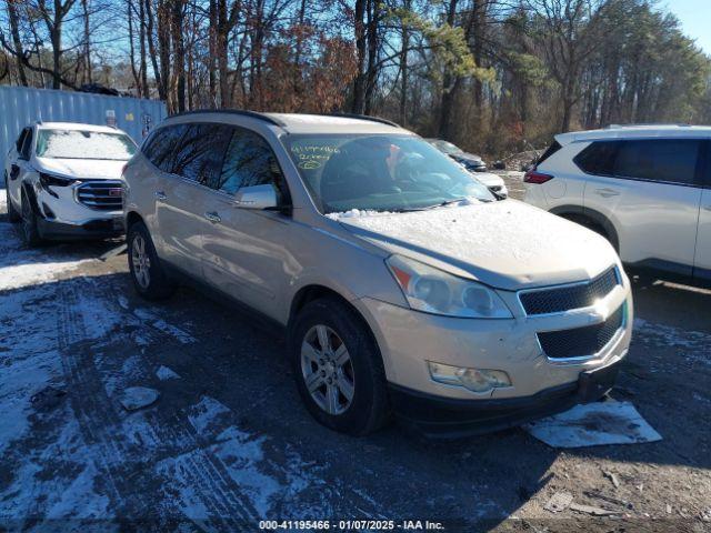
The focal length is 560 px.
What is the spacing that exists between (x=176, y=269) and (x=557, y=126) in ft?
124

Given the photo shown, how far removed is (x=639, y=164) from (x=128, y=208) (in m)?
5.54

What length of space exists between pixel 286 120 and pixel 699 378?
3664 millimetres

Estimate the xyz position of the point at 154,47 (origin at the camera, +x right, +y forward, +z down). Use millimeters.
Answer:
(-7263, 20141, -7947)

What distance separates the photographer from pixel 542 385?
110 inches

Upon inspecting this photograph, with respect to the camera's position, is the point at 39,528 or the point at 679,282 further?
the point at 679,282

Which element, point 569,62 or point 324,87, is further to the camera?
point 569,62

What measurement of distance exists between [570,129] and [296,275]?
39.4 metres

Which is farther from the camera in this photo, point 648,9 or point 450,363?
point 648,9

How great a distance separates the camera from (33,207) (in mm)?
7656

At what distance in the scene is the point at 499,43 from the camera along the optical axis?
26812mm

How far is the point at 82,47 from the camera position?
30625mm

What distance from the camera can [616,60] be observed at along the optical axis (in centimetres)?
4406

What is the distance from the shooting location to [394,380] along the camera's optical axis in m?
2.88

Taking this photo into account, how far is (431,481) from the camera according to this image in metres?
2.92

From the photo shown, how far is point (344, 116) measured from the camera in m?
4.99

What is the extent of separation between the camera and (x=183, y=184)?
4836 millimetres

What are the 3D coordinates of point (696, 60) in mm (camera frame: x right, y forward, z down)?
(29048, 47438, -17581)

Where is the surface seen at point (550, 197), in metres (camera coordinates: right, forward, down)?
(2.35, 6.69, -0.84)

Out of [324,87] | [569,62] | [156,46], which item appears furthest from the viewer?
[569,62]

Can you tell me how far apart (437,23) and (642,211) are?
2029 centimetres

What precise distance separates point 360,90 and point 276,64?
7.97m

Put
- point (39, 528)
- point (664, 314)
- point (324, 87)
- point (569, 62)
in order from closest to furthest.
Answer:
point (39, 528) < point (664, 314) < point (324, 87) < point (569, 62)
